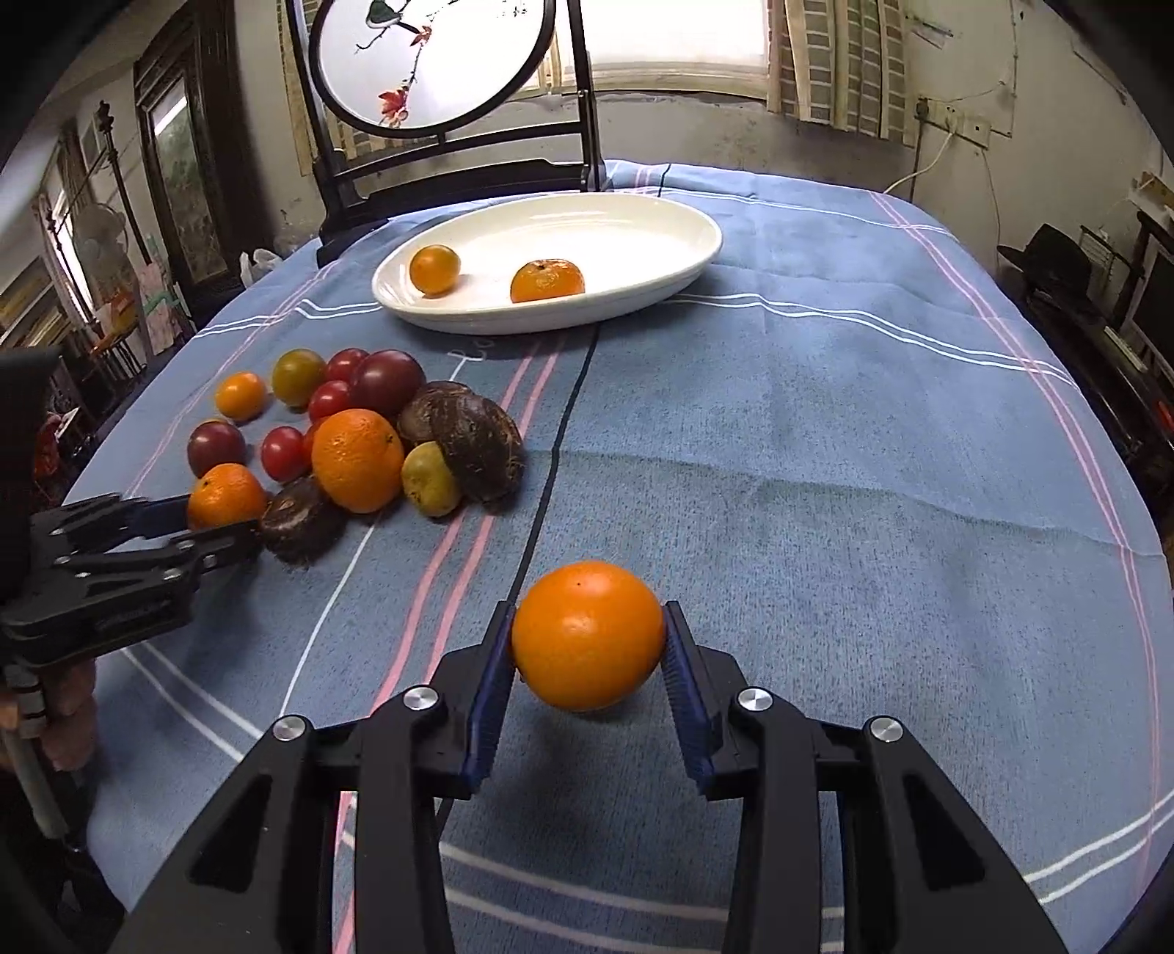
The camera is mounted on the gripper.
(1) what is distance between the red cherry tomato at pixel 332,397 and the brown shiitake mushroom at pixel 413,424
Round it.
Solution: Roughly 6 centimetres
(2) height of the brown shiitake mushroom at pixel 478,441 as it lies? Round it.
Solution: Roughly 4 centimetres
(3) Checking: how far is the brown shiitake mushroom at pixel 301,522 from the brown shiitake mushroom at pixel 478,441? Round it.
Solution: Roughly 9 centimetres
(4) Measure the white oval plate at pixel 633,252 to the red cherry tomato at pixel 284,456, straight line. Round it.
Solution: Roughly 28 centimetres
